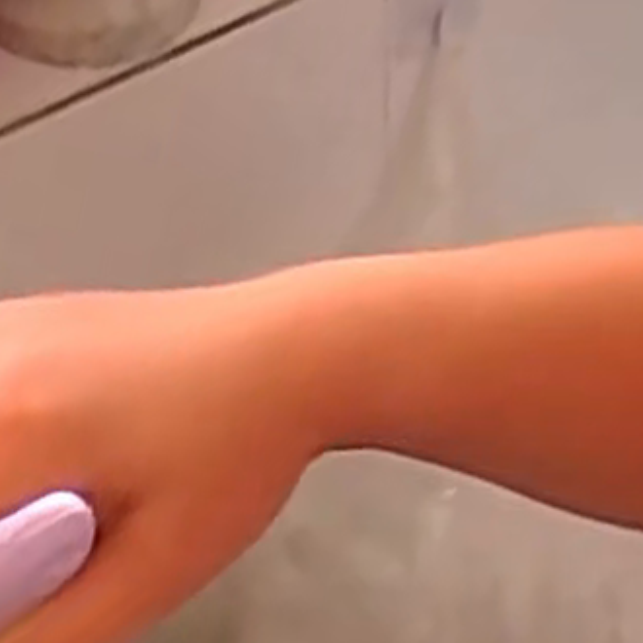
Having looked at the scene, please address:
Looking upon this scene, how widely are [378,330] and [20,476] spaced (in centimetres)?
10.7

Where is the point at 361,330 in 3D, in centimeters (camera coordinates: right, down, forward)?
(1.0, 0.2, 39.2)

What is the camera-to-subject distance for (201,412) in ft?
1.165

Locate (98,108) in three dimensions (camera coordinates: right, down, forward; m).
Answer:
(-0.094, -0.090, 0.640)

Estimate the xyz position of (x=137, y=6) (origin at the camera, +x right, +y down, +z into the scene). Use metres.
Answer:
(-0.076, -0.129, 0.620)

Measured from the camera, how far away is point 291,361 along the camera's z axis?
0.376 metres

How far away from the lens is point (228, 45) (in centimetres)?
65.9

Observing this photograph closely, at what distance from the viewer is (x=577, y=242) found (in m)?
0.441

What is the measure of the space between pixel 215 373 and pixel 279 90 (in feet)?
1.167

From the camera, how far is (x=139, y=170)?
69.1 cm

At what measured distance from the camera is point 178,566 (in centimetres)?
34.9

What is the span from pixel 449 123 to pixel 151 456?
455 mm

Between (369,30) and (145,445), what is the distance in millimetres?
395

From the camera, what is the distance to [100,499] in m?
0.339

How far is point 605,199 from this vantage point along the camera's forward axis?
121.7cm

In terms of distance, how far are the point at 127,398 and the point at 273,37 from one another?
0.353m

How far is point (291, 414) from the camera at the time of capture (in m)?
0.371
